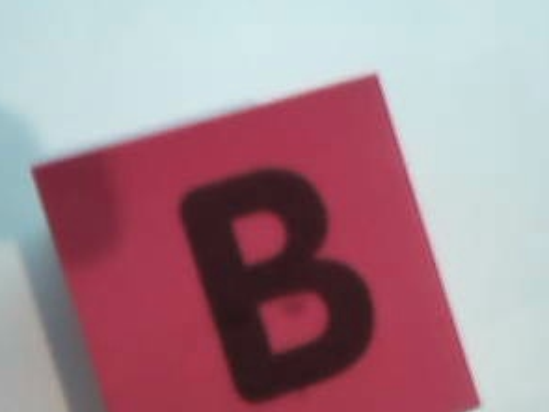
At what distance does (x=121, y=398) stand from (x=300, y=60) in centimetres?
8.7

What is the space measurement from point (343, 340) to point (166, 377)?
0.081 feet

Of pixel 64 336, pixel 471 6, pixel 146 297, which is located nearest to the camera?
pixel 146 297

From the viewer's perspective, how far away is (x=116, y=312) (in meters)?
0.112

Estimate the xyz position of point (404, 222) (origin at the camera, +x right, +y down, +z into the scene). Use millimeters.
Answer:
(19, 2, 120)

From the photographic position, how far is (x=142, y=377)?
4.40 inches

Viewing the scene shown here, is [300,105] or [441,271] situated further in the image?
[441,271]

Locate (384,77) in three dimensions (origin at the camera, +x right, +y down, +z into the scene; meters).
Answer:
(0.023, -0.027, 0.177)

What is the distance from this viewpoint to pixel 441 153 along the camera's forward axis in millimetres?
177

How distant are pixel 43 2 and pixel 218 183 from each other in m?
0.072

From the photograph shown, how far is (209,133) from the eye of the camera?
4.62 inches

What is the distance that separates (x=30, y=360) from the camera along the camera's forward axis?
0.158m

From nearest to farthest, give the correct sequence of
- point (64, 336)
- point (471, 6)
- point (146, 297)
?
1. point (146, 297)
2. point (64, 336)
3. point (471, 6)

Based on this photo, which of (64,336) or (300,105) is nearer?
(300,105)

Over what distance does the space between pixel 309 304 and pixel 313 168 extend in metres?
0.019

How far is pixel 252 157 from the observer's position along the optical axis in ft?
0.386

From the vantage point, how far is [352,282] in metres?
0.118

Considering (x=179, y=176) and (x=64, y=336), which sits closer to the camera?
(x=179, y=176)

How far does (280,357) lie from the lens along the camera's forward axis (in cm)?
11.5

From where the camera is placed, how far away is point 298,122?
4.70 inches

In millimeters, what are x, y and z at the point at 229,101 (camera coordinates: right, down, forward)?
(-9, -21, 171)

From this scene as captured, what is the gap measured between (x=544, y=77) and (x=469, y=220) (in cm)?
3.6

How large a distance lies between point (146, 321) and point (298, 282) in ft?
0.070
